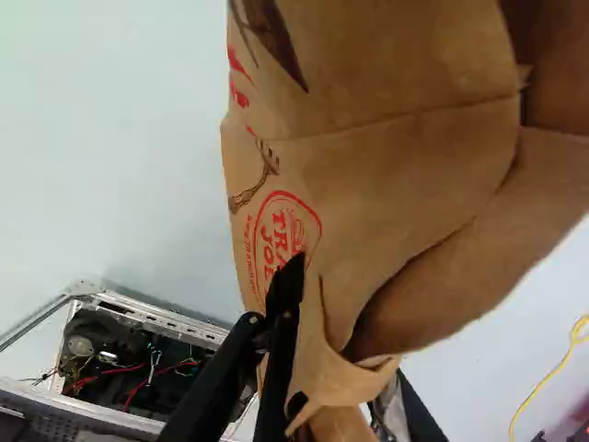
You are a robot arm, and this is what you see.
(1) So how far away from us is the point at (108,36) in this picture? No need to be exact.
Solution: 45cm
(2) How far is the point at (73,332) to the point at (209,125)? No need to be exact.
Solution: 56cm
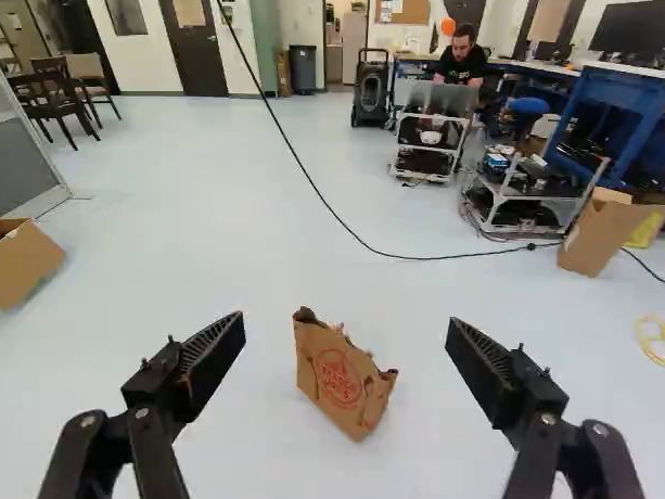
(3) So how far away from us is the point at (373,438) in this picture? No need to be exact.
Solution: 83cm
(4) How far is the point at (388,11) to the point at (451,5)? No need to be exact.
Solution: 123cm
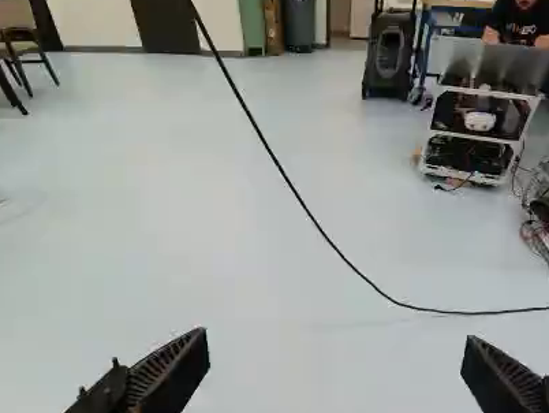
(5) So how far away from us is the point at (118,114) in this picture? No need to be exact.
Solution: 381cm
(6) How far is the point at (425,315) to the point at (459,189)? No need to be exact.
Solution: 115cm
